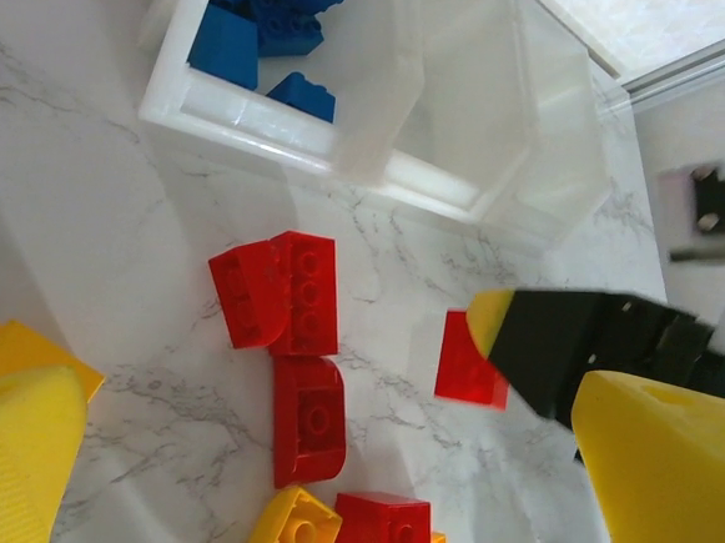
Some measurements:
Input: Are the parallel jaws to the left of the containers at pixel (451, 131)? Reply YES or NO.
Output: YES.
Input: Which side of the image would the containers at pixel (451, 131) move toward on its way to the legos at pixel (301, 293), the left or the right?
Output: Left.
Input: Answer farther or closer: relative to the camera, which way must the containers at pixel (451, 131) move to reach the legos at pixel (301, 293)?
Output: Closer.
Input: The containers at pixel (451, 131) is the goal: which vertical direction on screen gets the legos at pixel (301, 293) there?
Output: Up.
